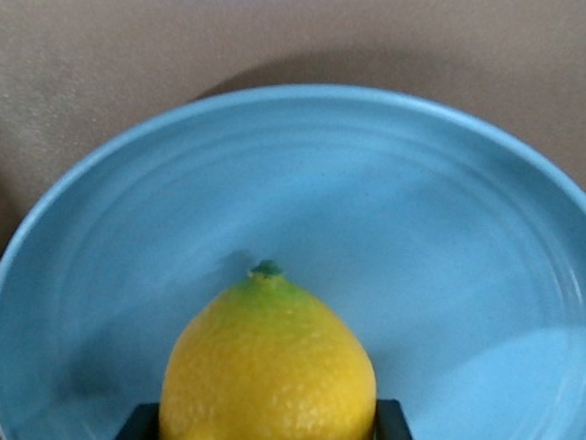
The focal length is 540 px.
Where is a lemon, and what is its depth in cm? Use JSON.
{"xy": [267, 389], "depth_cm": 12.8}
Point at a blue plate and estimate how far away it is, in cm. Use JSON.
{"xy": [412, 237], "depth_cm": 16.0}
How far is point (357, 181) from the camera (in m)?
0.152
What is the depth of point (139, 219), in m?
0.158
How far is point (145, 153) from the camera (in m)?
0.144
